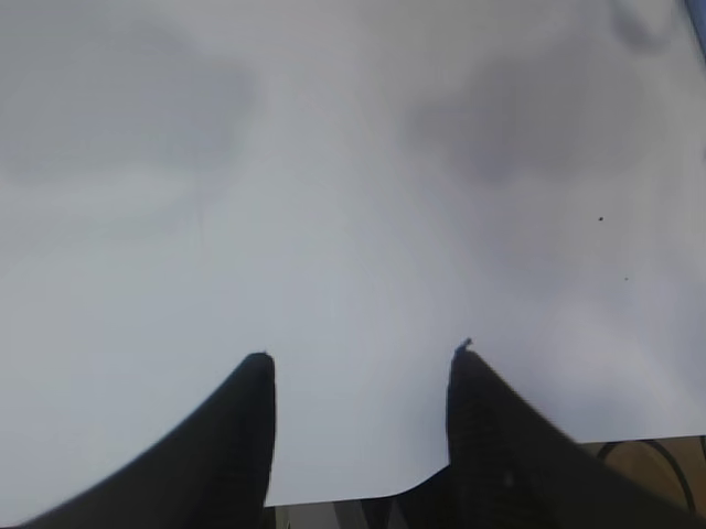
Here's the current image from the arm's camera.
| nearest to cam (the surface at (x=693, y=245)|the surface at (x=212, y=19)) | The surface at (x=212, y=19). |
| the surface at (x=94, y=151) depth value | 0.26 m. |
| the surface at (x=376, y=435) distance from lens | 0.31 m. |
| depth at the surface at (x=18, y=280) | 0.26 m. |
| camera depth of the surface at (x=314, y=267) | 0.29 m. |
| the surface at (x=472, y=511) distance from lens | 0.10 m. |
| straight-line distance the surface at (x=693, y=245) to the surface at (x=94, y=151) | 0.33 m. |
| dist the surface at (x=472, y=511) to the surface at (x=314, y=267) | 0.20 m. |
